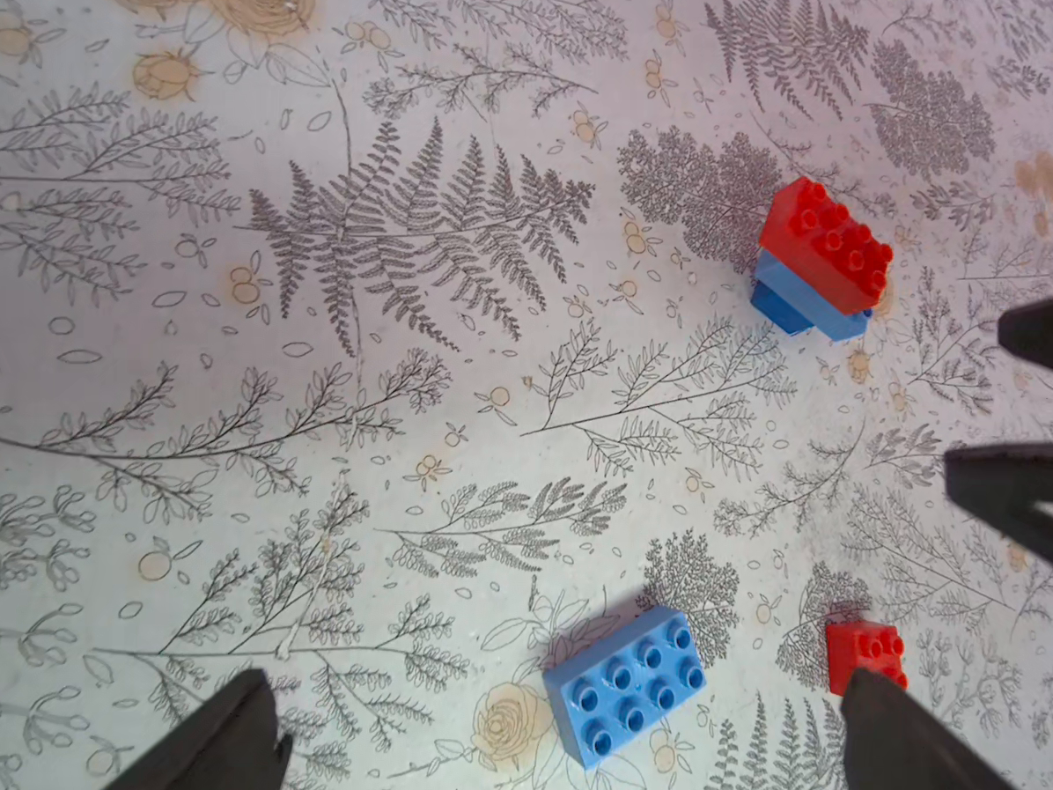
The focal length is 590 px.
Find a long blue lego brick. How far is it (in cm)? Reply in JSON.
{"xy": [612, 691], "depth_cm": 23.5}
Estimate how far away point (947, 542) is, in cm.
36.8
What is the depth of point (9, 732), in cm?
17.3
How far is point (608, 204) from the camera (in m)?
0.305
